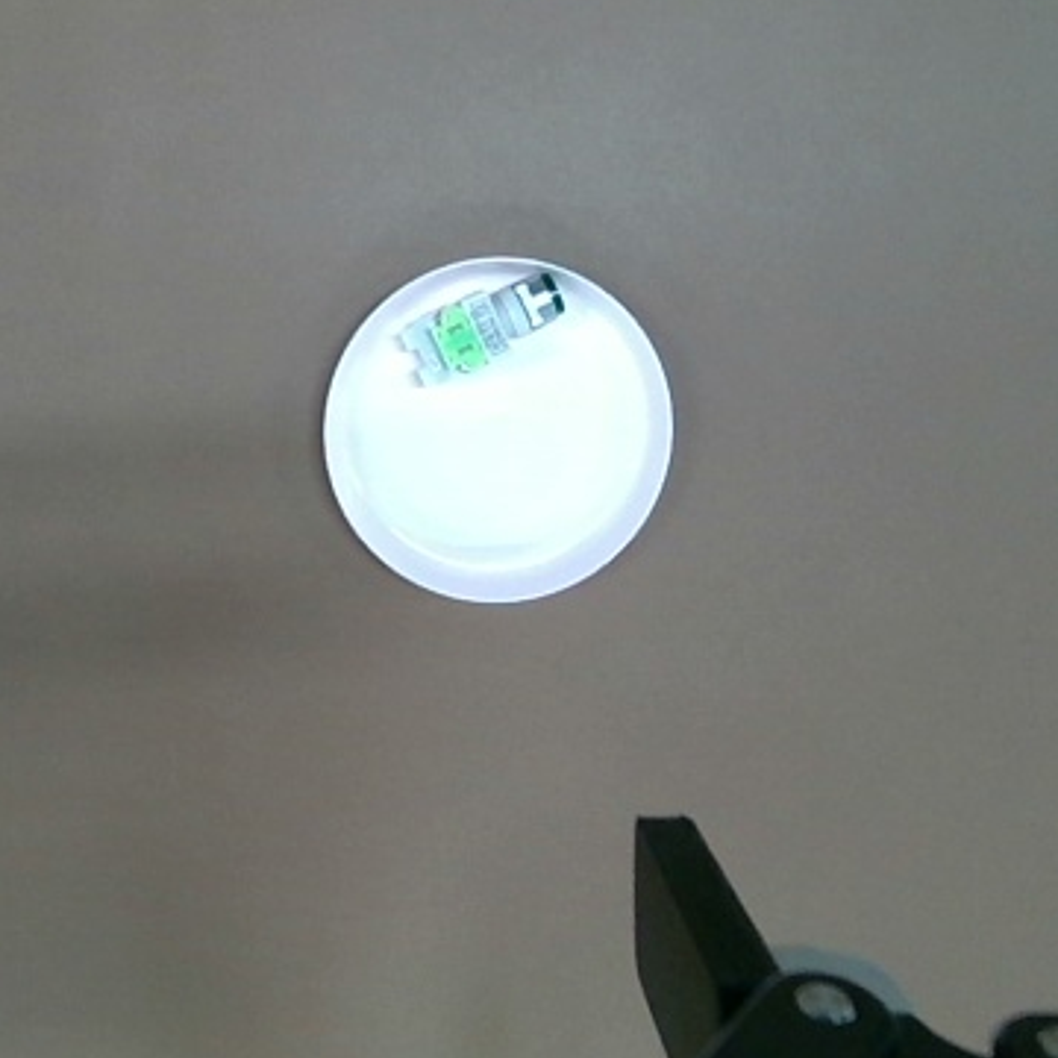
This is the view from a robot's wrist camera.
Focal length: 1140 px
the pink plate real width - 18.5cm
